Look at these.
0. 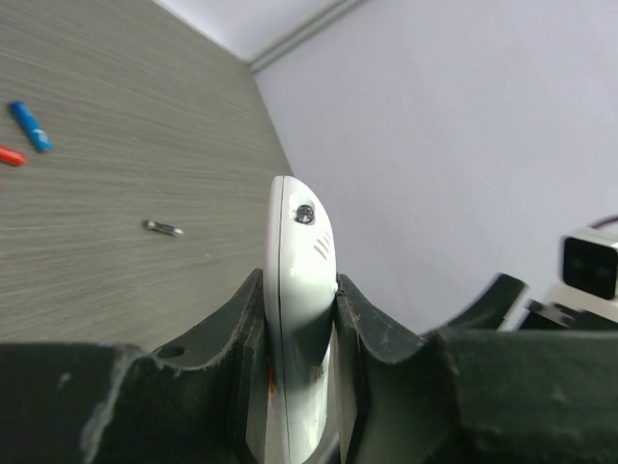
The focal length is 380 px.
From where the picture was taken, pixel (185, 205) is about 0.447 m away.
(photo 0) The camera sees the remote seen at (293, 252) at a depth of 0.104 m.
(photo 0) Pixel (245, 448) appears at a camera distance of 0.080 m.
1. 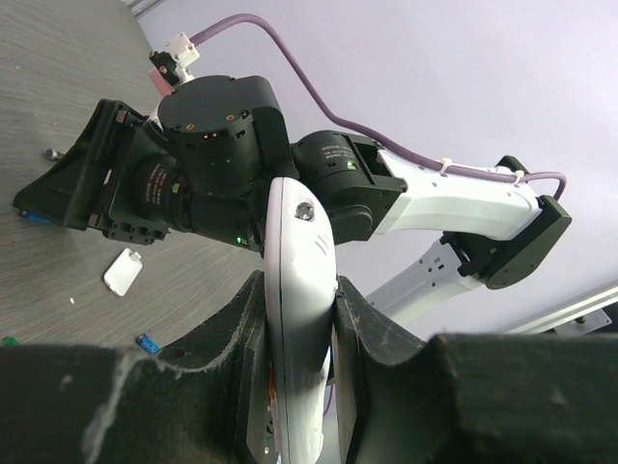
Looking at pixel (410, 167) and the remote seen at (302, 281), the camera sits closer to the remote seen at (302, 281).
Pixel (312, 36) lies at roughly 0.784 m from the camera.
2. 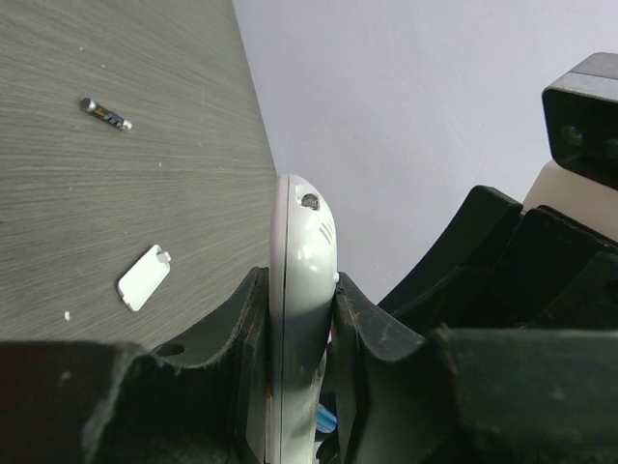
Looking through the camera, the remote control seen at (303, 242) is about 0.100 m away.
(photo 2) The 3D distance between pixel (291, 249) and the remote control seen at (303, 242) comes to 0.004 m.
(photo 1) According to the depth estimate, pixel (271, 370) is 0.104 m from the camera.
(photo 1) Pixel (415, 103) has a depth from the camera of 0.787 m.
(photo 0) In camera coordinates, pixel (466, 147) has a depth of 0.714 m.
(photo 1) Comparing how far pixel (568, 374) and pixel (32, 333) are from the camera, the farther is pixel (32, 333).
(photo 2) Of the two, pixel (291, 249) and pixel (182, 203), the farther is pixel (182, 203).
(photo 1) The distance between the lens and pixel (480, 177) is 0.347 m.
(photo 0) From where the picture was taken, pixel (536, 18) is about 0.662 m away.
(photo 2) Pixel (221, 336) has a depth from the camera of 0.084 m.
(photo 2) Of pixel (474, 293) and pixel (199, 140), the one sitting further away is pixel (199, 140).
